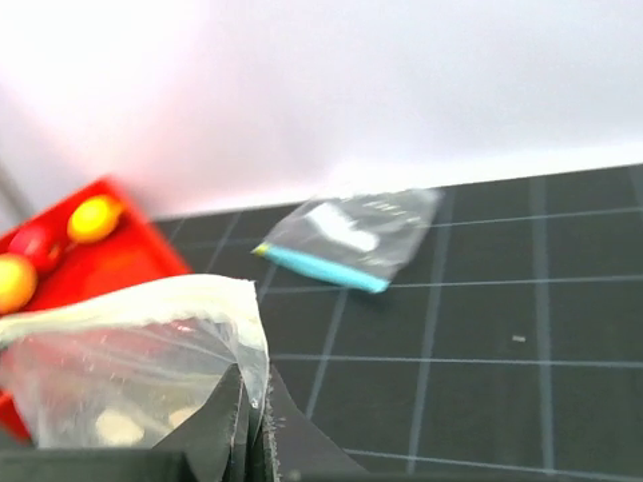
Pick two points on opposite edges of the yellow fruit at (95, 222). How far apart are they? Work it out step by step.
Actual span ≈ 6.6 cm
Edge pixels: (79, 206), (107, 234)
Span in pixels = √((107 − 79)² + (234 − 206)²) = 40 px
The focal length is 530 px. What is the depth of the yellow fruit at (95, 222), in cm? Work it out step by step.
Depth = focal length × actual span / span in pixels = 530 × 6.6 / 40 = 87.5 cm
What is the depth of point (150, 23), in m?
0.684
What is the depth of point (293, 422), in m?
0.102
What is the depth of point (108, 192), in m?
0.896
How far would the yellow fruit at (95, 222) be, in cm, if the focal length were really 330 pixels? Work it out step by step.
Depth = focal length × actual span / span in pixels = 330 × 6.6 / 40 = 54.5 cm
